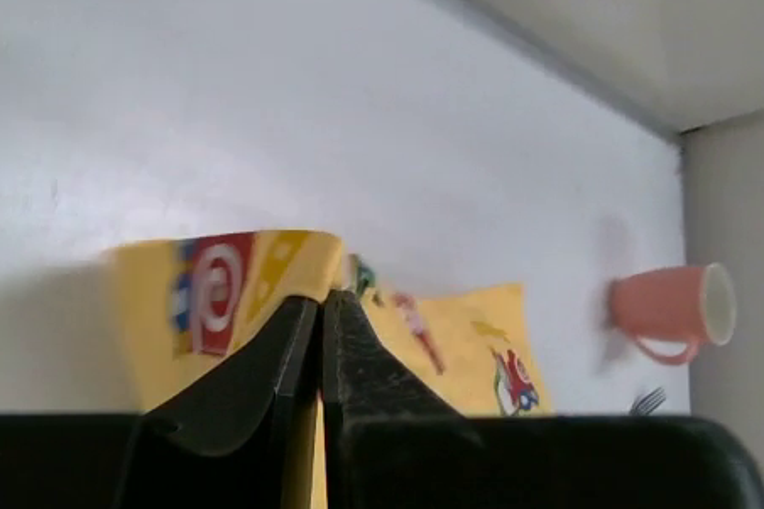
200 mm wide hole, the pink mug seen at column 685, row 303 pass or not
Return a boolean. True
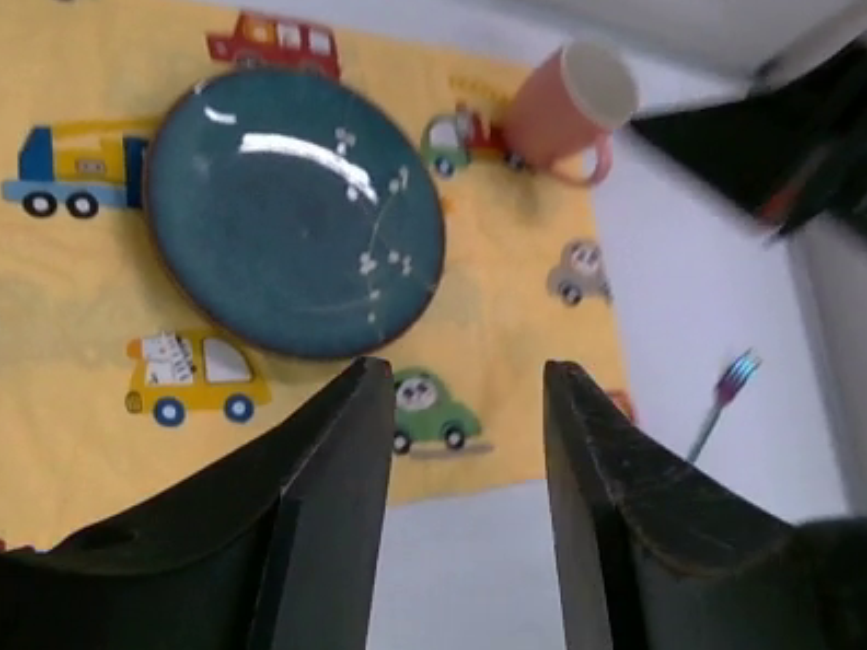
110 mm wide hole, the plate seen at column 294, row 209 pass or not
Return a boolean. False
